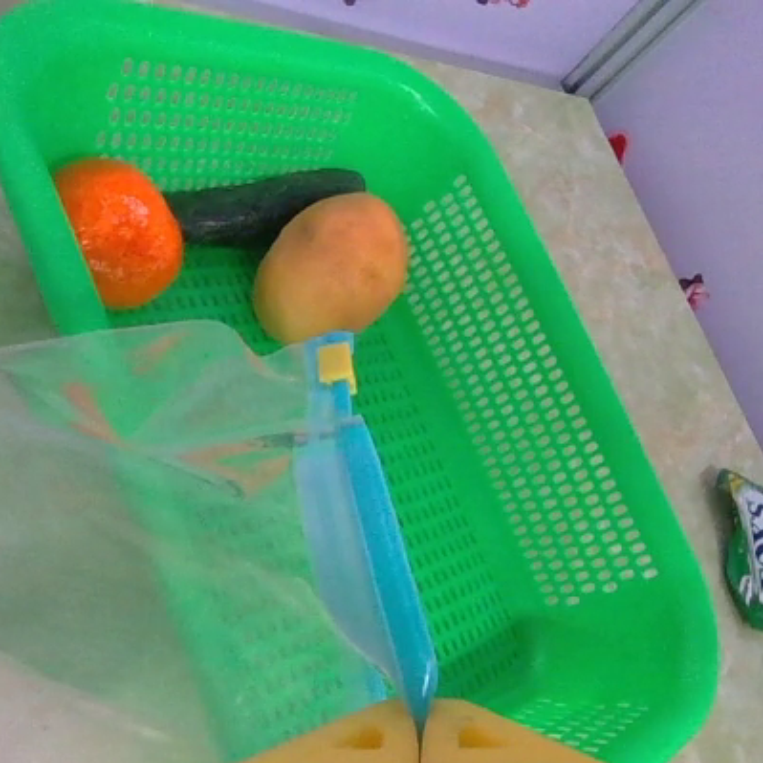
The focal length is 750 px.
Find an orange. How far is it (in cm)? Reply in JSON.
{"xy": [125, 224], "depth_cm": 31.2}
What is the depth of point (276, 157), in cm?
40.0
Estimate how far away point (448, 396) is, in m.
0.446
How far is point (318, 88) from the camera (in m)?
0.379
